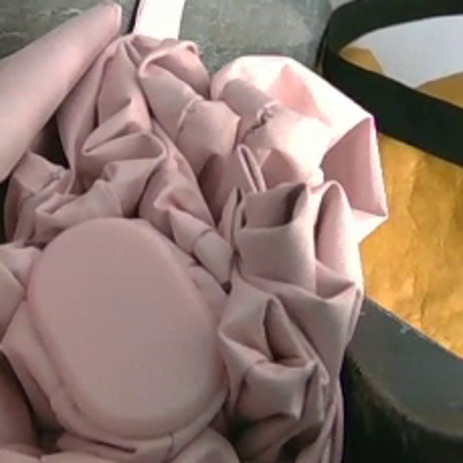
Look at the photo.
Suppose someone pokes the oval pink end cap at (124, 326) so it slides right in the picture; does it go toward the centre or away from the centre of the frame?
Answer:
Toward the centre.
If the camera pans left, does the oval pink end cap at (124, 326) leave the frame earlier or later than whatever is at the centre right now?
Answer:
Later.
